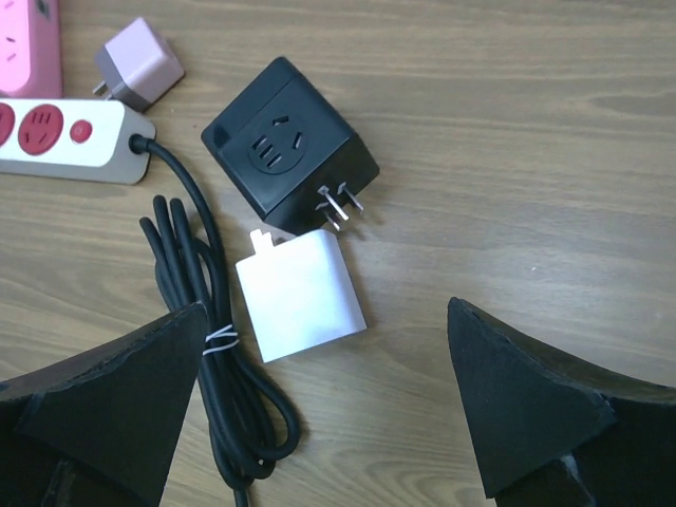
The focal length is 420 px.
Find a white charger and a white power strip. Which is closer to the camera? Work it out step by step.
White charger: at (297, 284), depth: about 21.0 cm
White power strip: at (74, 139), depth: about 26.4 cm
Compare the depths: 21.0 < 26.4
Closer: white charger
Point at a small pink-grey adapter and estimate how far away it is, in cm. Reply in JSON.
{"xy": [139, 68], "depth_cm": 26.3}
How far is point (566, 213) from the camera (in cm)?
20.6
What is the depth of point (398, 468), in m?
0.216
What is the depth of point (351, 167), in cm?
20.4
